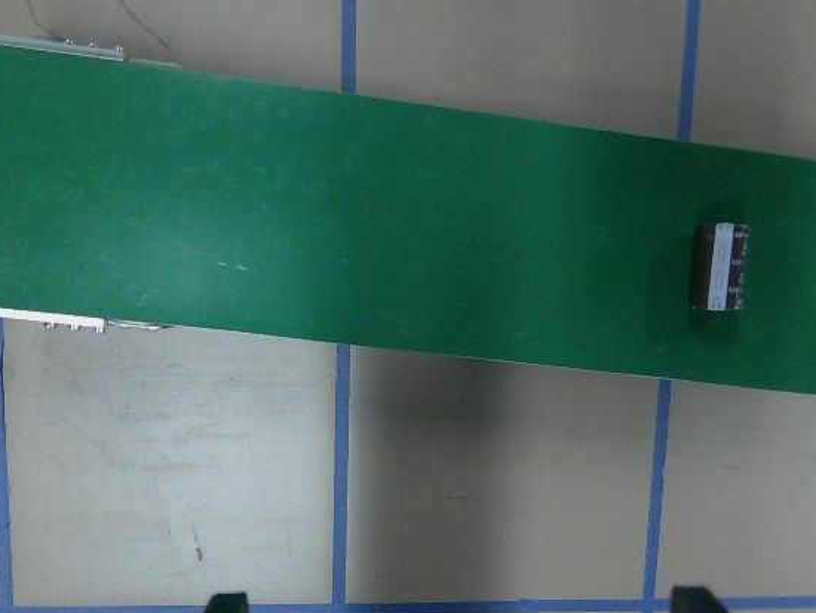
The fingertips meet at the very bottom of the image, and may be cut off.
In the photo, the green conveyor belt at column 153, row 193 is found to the left of the gripper.
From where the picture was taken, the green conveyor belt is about 40.9 centimetres away.
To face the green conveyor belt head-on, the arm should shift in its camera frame up.
